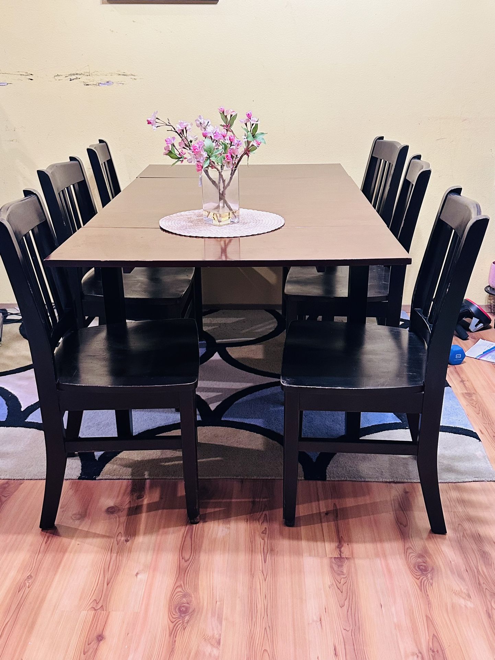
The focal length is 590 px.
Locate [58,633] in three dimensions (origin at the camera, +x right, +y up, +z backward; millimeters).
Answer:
(-416, -668, -1305)

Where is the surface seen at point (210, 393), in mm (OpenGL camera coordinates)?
(-143, -247, -2324)

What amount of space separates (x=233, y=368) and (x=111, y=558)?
1126 millimetres

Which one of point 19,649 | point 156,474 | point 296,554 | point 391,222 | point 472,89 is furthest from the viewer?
point 472,89

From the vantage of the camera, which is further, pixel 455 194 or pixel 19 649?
pixel 455 194

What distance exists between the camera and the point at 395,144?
2348mm

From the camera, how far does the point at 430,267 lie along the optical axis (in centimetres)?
161

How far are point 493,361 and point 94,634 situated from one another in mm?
1982

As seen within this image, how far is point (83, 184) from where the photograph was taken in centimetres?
228

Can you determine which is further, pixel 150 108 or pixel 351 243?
pixel 150 108

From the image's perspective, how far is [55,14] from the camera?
2.77 metres

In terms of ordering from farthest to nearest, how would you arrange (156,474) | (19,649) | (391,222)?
(391,222) → (156,474) → (19,649)

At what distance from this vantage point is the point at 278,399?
226 centimetres

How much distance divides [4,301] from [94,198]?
2.52 feet

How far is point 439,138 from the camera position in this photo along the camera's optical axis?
2938 millimetres

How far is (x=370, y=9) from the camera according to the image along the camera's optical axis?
2756 millimetres

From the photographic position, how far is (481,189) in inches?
119

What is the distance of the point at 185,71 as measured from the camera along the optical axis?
9.36ft

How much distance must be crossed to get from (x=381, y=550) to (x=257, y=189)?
138 cm

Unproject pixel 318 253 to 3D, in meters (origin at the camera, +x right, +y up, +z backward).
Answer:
(0.18, 0.19, -1.46)

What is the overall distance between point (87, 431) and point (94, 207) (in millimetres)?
888

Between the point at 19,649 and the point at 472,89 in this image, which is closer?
the point at 19,649

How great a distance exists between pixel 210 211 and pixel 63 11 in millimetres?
1671
